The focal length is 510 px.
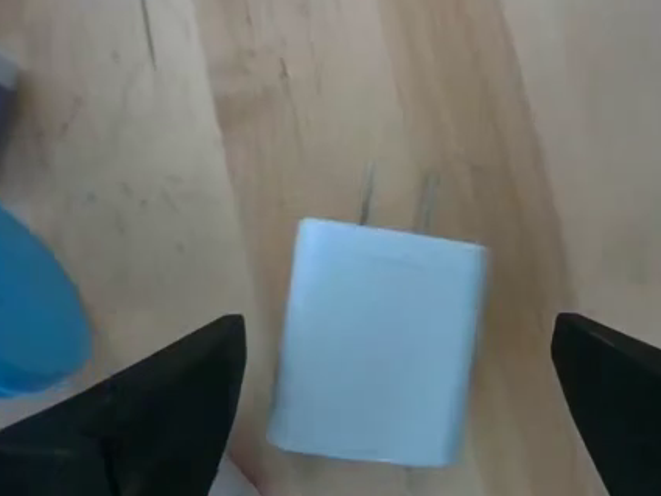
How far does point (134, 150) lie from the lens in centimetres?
12.2

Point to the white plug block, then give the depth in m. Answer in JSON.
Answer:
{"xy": [377, 344], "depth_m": 0.098}

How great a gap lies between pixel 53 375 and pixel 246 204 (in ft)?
0.177

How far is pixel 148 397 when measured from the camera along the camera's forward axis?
0.225 feet

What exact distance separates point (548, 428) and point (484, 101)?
0.086 m

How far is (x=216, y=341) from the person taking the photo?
0.295 feet

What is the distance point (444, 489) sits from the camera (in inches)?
4.96

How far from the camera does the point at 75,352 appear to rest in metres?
0.104

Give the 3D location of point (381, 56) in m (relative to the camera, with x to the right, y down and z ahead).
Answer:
(0.013, -0.048, 0.125)

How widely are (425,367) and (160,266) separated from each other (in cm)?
6.6

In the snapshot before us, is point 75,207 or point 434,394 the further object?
point 75,207

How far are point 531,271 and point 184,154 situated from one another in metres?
0.091

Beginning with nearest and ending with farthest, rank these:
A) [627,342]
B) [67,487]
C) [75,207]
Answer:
[67,487] → [627,342] → [75,207]

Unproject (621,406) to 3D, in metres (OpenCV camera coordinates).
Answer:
(0.049, 0.026, 0.081)

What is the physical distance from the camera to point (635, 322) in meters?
0.129

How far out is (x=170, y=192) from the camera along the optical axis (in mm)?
123

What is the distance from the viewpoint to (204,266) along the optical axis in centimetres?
12.3
